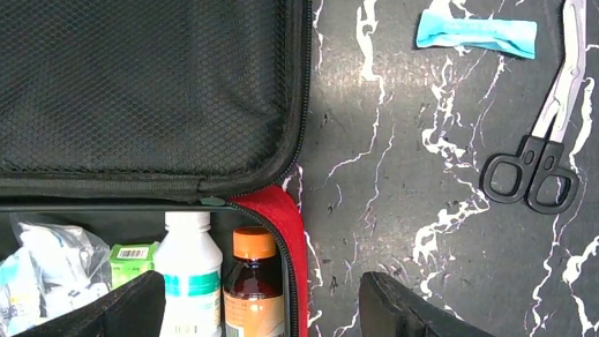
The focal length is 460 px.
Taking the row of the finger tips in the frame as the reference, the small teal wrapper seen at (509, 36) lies above it.
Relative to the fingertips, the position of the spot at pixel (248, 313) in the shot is lower.
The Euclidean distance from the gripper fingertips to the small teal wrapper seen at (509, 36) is 24.1 cm.
